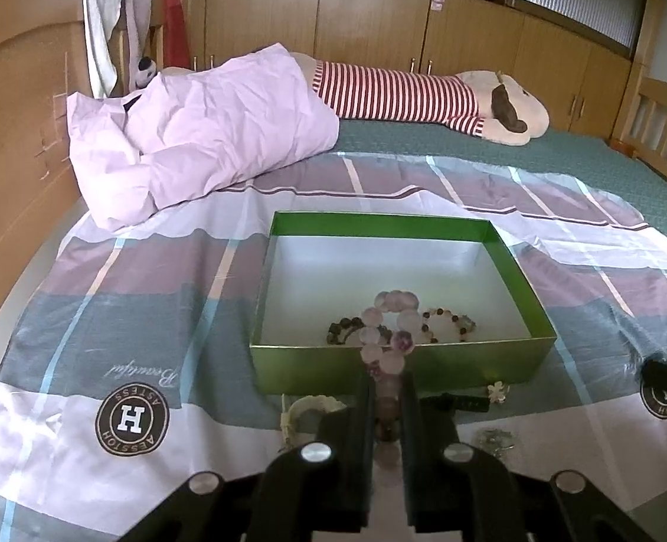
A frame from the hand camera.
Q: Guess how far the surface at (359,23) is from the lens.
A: The camera sees the surface at (359,23) at a depth of 40.5 inches.
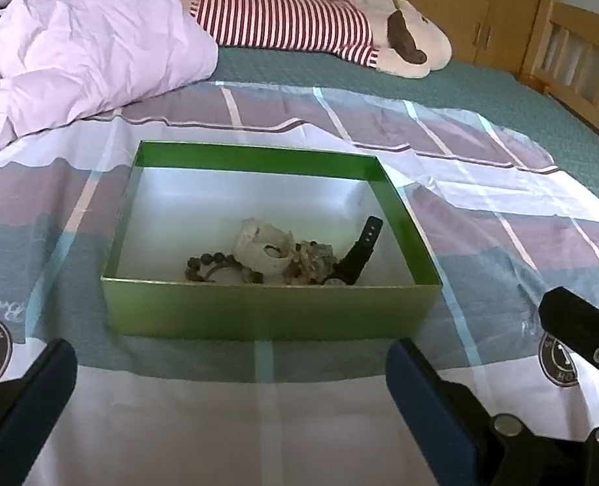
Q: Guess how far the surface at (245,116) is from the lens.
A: The camera sees the surface at (245,116) at a depth of 25.6 inches.
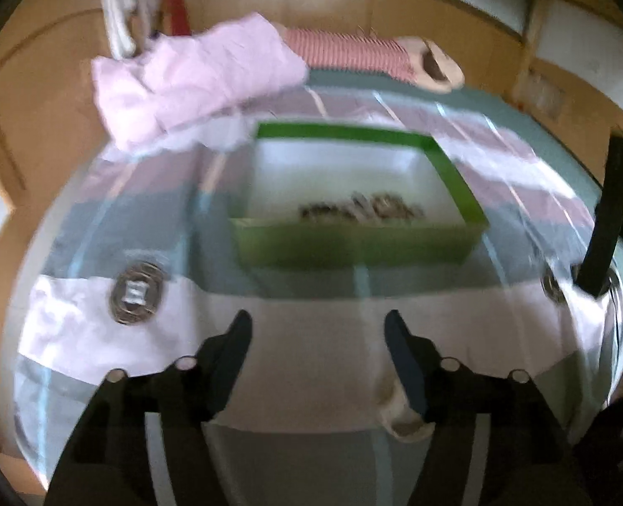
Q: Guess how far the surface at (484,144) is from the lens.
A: The camera sees the surface at (484,144) at a depth of 20.8 inches.
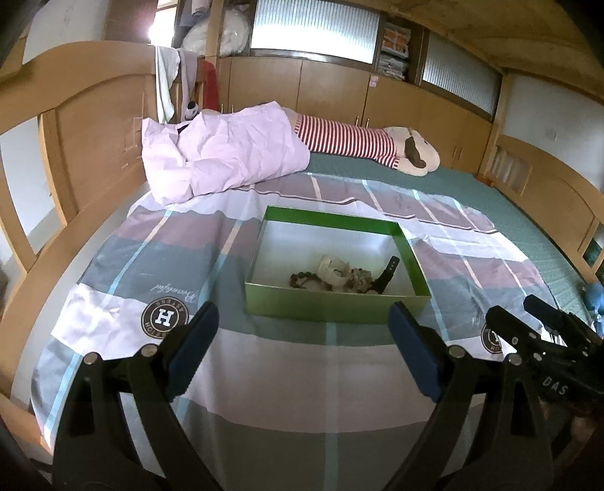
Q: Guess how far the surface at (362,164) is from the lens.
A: The camera sees the surface at (362,164) at a depth of 39.4 inches.
